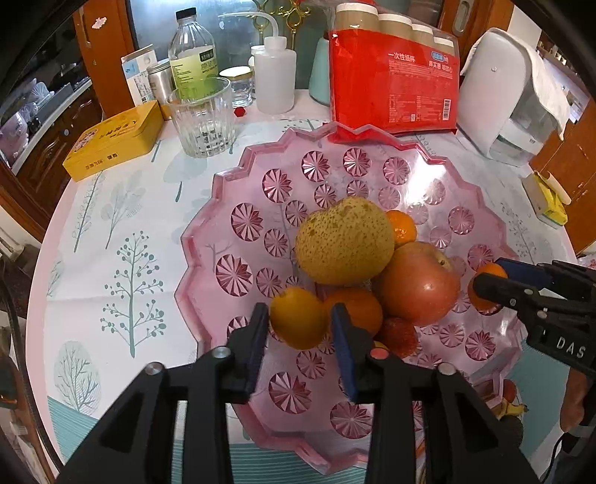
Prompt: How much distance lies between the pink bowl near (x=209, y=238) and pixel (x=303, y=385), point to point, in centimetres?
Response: 11.1 centimetres

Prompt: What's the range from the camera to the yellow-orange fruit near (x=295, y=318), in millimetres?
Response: The camera is 110 millimetres from the yellow-orange fruit near (x=295, y=318).

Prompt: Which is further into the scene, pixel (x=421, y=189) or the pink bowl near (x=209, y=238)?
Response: I'd go with pixel (x=421, y=189).

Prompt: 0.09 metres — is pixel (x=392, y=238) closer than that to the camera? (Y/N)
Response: N

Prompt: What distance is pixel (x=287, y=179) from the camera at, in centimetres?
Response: 19.1 centimetres from the camera.

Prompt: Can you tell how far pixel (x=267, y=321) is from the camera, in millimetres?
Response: It's about 108 millimetres away.

